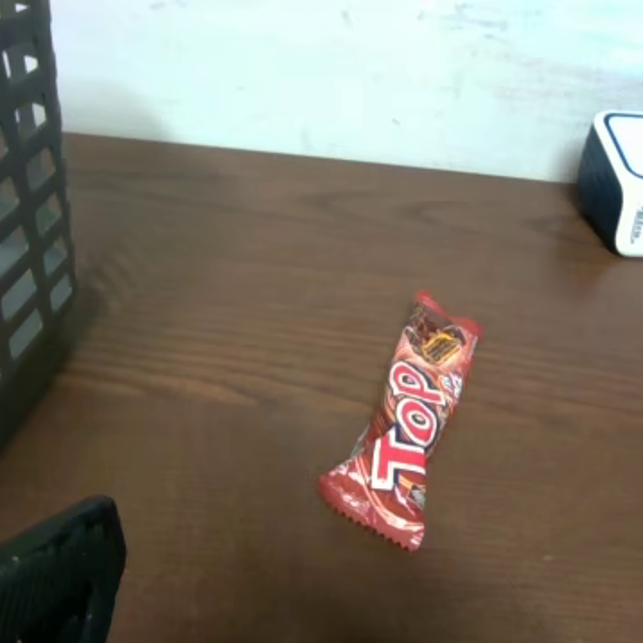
<question>How long is a straight line from the fingertips to the snack packet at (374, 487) (centimetres)? A rough figure will do. Don't use digits.</question>
<answer>eighteen centimetres</answer>
